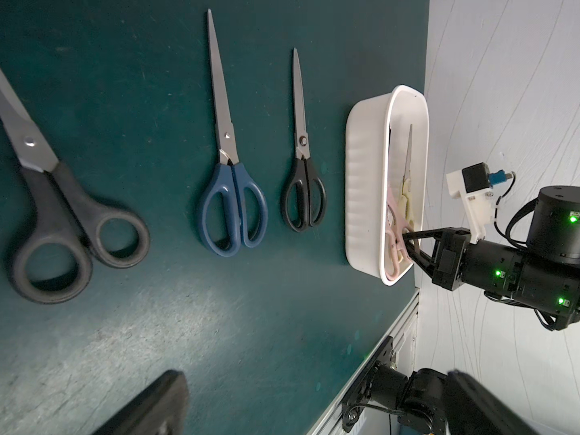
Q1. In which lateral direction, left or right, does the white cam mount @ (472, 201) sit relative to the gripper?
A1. right

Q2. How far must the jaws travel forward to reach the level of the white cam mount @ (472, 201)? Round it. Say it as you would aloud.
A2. twenty-six centimetres

